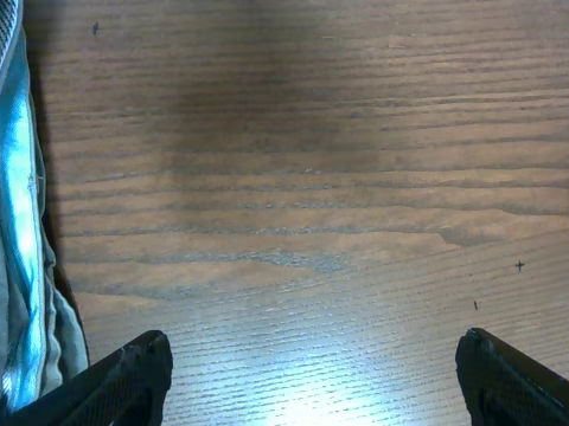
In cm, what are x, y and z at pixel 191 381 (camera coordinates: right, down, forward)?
(-5.0, 9.2, 21.4)

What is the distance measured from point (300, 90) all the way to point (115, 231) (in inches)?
5.10

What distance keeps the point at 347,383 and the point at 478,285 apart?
98 millimetres

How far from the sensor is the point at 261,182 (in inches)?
8.70

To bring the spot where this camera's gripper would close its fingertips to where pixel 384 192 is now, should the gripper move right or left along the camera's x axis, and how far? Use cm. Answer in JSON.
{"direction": "right", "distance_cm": 5.2}

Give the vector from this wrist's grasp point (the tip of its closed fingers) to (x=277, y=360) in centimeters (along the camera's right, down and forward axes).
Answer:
(-1.0, 4.9, 12.2)

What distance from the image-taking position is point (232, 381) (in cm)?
21.5

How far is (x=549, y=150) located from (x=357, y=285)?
0.151m

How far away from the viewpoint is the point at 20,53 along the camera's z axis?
0.197 metres

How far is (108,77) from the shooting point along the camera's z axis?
0.717 feet

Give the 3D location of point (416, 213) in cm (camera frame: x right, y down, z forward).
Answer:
(7.9, 0.0, 22.5)

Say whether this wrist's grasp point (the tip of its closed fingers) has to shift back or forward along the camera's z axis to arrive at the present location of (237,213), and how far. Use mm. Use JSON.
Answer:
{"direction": "forward", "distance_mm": 124}

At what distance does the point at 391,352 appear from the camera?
22.1 cm

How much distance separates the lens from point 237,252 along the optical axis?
0.218 m

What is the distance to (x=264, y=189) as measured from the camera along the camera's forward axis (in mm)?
221

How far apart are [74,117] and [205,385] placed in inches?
6.39

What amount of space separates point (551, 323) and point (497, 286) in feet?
0.144

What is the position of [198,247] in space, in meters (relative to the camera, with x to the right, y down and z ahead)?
(-0.047, 0.019, 0.217)

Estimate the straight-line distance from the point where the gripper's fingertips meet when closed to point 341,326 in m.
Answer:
0.131

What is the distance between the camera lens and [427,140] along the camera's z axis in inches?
8.95

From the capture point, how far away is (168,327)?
215mm

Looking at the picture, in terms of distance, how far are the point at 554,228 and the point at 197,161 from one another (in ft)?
0.731
